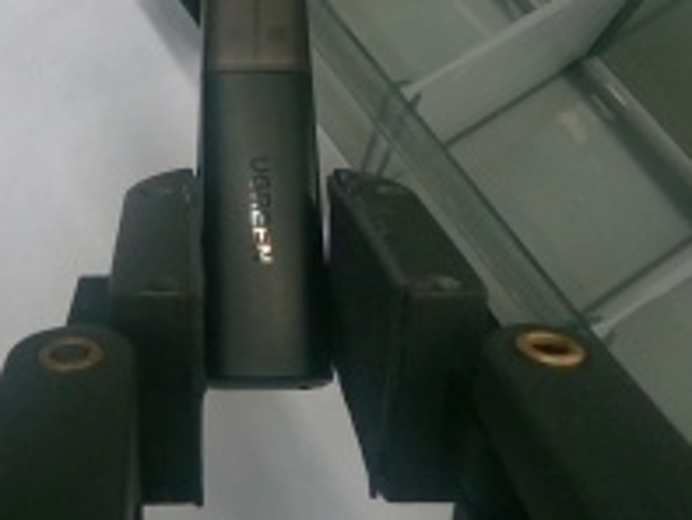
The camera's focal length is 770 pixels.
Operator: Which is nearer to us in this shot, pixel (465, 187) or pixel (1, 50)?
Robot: pixel (465, 187)
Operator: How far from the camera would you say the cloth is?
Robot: no cloth in this image
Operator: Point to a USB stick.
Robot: (265, 205)
